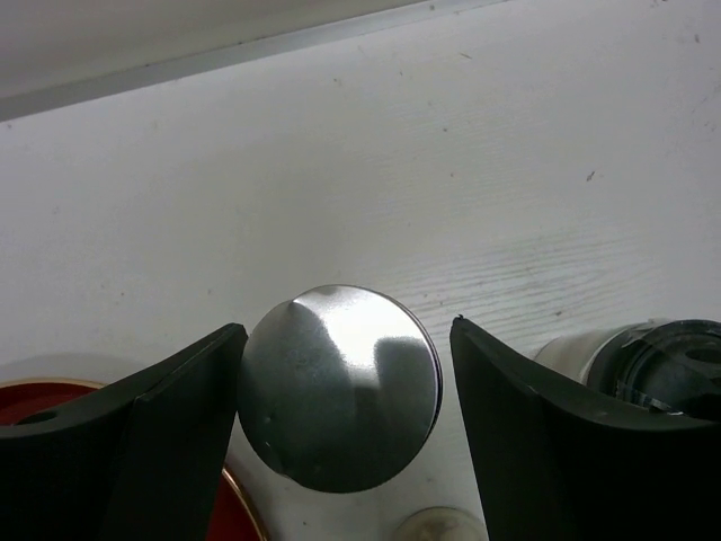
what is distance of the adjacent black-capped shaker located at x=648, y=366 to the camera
0.152 m
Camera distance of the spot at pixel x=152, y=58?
0.330 m
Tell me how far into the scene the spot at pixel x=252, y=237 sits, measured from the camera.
0.293 m
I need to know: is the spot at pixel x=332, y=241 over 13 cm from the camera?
yes
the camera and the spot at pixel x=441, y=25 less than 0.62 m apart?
yes
